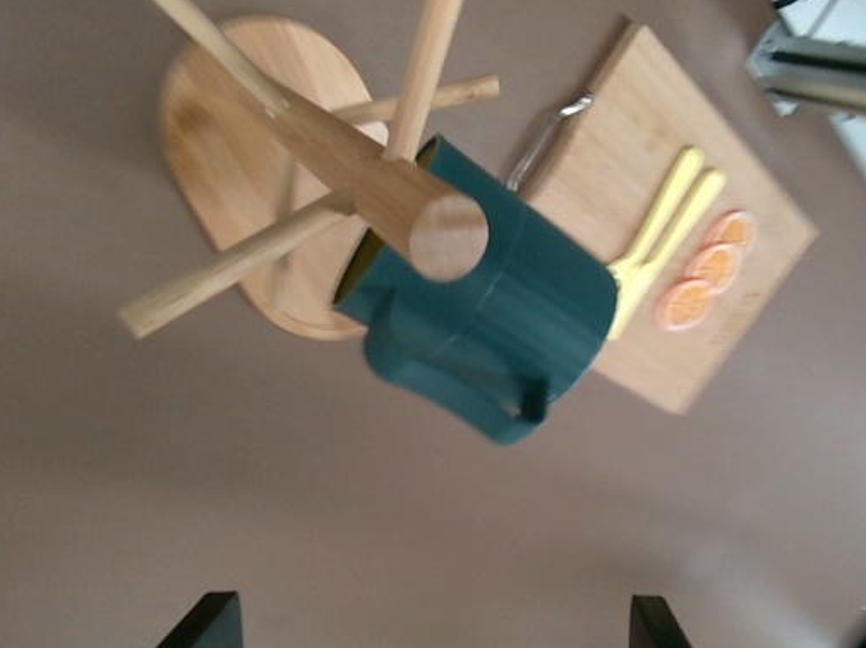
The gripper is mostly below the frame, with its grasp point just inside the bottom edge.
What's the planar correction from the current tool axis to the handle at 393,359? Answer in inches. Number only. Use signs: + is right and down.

(-0.8, -2.5)

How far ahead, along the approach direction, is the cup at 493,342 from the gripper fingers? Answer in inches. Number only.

3.3

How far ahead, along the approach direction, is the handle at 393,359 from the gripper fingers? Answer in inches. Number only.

3.1

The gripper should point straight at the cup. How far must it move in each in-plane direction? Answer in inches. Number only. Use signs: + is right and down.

(+0.6, -2.8)

